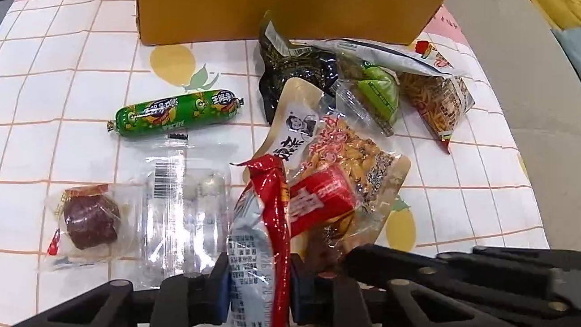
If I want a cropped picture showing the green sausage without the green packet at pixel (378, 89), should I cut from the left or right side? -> right
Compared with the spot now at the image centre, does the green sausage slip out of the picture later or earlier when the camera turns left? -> later
